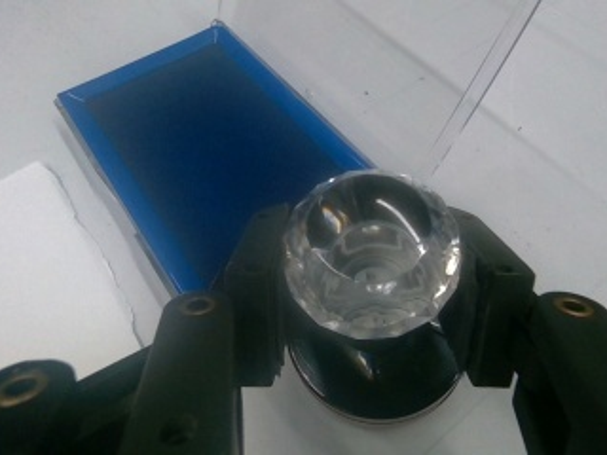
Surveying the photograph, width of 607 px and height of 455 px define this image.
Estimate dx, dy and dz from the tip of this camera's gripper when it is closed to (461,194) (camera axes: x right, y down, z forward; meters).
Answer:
(0.051, -0.020, 0.057)

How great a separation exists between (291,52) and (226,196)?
10.5cm

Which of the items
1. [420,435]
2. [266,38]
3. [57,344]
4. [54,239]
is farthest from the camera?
[266,38]

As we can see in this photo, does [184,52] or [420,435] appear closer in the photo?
[420,435]

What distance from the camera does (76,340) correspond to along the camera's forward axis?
0.146m

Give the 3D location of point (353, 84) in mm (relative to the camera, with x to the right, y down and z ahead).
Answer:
(25, -72, 205)

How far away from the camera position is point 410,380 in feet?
0.291

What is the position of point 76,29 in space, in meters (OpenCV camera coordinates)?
(-0.126, -0.111, 0.236)

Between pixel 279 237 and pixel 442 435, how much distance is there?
0.279ft

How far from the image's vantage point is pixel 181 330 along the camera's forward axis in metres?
0.067

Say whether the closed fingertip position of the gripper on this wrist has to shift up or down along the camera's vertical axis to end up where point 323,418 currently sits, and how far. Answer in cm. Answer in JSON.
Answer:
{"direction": "down", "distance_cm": 5.3}

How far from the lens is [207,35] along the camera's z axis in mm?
203

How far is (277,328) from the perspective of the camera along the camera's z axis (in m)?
0.082

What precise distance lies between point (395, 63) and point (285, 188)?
0.105m

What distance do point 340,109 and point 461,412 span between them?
0.453 ft

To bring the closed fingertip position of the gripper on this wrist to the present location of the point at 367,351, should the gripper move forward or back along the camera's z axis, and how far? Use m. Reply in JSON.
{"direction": "back", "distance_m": 0.022}

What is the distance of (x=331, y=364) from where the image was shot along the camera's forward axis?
9.1 cm

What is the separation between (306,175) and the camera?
0.159m

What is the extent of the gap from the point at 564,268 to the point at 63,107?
0.218 metres

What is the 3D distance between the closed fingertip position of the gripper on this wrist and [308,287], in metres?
0.032

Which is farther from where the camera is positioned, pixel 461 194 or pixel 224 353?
pixel 461 194

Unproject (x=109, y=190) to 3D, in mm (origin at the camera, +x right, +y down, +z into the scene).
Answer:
(-82, -16, 178)

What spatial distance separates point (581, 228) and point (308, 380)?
0.132 meters

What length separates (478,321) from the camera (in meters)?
0.078

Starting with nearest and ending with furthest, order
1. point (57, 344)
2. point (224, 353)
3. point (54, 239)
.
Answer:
point (224, 353) < point (57, 344) < point (54, 239)

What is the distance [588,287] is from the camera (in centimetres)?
14.5

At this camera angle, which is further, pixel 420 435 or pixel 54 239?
pixel 54 239
